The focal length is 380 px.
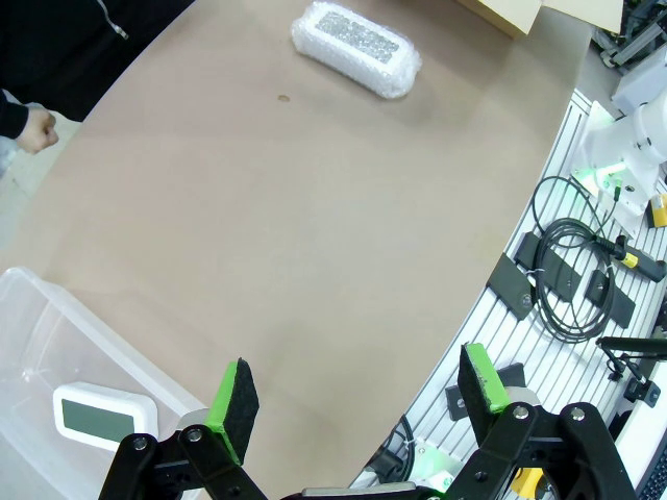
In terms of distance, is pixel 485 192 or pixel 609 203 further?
pixel 609 203

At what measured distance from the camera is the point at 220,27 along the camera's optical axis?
0.48 m

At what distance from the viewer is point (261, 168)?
459 millimetres

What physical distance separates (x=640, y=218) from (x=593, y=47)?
173.2 cm

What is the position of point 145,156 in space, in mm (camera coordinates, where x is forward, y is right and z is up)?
(449, -249, 130)

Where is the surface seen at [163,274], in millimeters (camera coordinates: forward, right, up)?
(435, -210, -25)

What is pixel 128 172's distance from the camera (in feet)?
1.46

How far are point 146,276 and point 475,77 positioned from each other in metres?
0.54

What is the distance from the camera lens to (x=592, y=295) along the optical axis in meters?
0.62

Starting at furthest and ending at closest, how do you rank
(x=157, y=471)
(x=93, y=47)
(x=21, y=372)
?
(x=93, y=47)
(x=21, y=372)
(x=157, y=471)

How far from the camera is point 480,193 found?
18.87 inches

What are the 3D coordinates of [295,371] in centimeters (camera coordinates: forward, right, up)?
(43.6, -4.4, -14.0)

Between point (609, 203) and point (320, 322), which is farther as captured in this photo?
point (609, 203)

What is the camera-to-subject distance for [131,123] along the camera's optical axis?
0.45m

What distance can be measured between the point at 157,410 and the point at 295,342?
20.4cm

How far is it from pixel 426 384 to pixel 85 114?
81.0cm

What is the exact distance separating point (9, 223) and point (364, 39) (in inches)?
66.18

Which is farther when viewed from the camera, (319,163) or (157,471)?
(319,163)

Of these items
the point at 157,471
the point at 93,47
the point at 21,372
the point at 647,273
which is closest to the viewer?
the point at 157,471

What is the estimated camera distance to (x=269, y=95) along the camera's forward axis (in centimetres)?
47.1

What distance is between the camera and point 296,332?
0.44 metres

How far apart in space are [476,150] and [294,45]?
29.9cm

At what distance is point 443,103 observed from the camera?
49.0 cm
